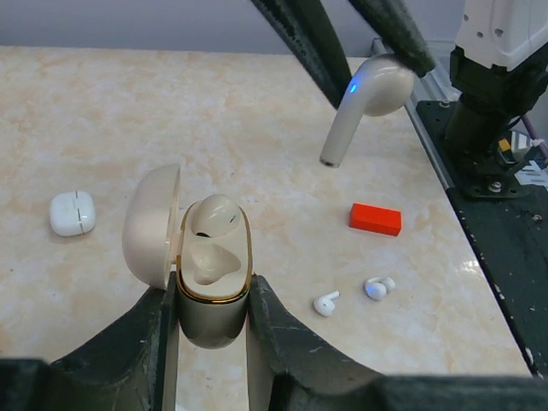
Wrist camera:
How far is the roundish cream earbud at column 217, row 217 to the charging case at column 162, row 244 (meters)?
Roughly 0.03 m in a straight line.

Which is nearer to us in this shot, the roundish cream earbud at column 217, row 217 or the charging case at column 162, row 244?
Should be the charging case.

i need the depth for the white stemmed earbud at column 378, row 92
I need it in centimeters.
The white stemmed earbud at column 378, row 92 sits about 11 cm away.

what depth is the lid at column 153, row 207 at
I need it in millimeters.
Looks like 120 mm.

